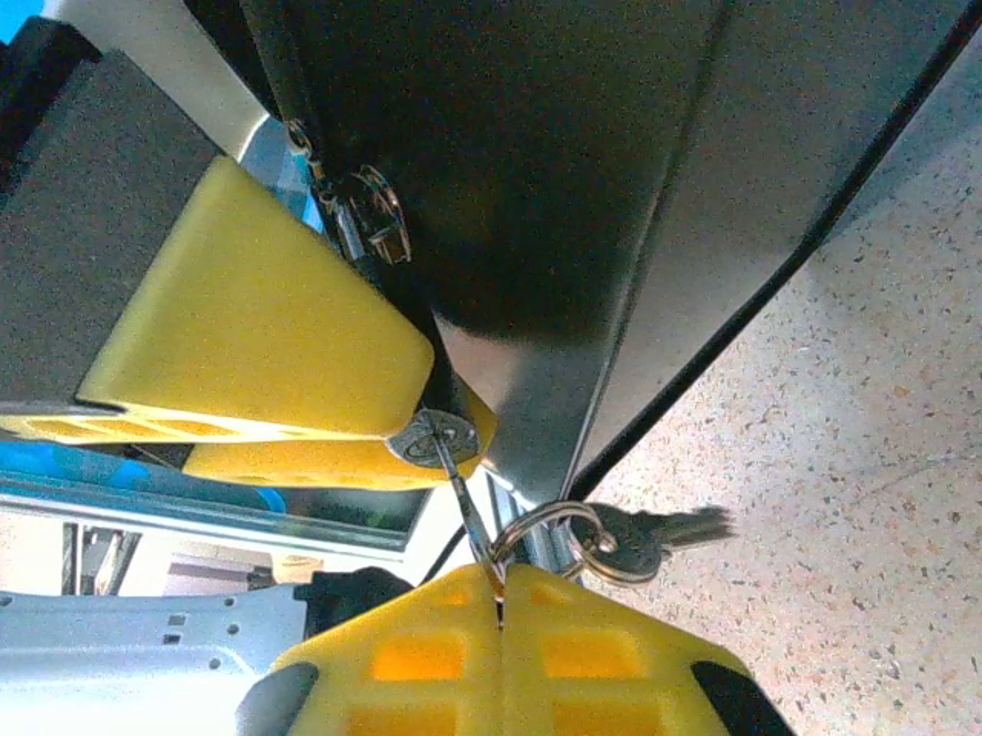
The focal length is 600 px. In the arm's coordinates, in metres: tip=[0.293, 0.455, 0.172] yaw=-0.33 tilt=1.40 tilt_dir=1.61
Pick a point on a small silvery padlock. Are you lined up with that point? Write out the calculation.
Small silvery padlock: at (433, 440)
Spot straight below the gripper: right of the image
Offset right in the image ≈ 0.008 m, after correcting for the viewing angle (in raw pixels, the point is left of the landing spot)
Offset up in the image ≈ 0.021 m
Image right, in the arm's axes = (cos(yaw), sin(yaw)) = (cos(-0.33), sin(-0.33)) = (0.946, -0.324)
Image up, in the arm's axes = (-sin(yaw), cos(yaw)) = (0.324, 0.946)
Move = offset right * image right + offset up * image up = 0.008 * (0.946, -0.324) + 0.021 * (0.324, 0.946) = (0.014, 0.017) m
New position = tip + move = (0.293, 0.455) + (0.014, 0.017) = (0.307, 0.472) m
Length of the move = sqrt(0.014^2 + 0.017^2) = 0.022 m
Lined up (within 0.02 m)? 0.022 >= 0.02, so no
